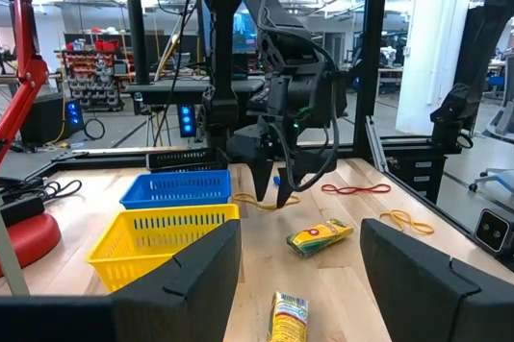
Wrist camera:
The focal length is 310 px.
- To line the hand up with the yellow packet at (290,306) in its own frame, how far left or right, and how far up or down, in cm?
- right: 0.3cm, down: 15.6cm
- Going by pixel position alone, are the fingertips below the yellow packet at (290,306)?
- no
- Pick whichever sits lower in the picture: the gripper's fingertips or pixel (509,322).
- pixel (509,322)
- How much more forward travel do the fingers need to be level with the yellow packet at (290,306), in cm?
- 13.2cm
